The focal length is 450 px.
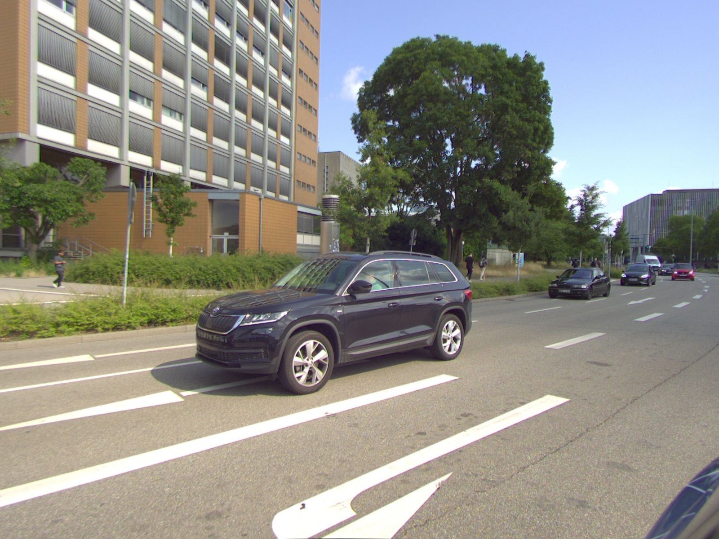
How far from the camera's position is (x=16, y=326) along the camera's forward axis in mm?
8050

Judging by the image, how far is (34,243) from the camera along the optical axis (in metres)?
24.7

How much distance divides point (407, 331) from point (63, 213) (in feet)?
77.3

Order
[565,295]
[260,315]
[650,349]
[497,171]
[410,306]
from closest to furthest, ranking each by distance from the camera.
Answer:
[260,315]
[410,306]
[650,349]
[565,295]
[497,171]

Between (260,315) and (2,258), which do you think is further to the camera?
(2,258)

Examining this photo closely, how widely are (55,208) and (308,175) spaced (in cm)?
4203

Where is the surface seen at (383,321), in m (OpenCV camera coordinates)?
(0.32, 0.68, 6.04)

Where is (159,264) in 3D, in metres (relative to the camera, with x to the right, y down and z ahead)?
(-8.58, -0.21, 18.77)

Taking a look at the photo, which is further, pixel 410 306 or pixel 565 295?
pixel 565 295

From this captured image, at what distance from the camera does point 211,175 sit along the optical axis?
4225cm

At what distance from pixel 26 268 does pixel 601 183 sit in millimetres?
36653

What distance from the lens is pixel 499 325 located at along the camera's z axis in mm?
11039

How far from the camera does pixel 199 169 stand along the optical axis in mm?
40482

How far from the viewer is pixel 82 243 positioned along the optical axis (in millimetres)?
28414

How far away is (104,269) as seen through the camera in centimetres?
1906

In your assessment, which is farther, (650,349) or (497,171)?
(497,171)

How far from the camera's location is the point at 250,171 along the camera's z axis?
160 feet

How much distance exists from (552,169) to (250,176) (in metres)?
30.7

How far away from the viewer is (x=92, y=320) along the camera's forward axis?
28.3 ft

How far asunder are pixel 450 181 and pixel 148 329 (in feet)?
87.3

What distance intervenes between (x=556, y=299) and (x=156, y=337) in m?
16.2

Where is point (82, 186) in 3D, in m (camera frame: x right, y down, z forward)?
(-15.03, -4.32, 23.57)

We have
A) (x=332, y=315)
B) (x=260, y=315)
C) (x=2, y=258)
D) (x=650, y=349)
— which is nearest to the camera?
(x=260, y=315)
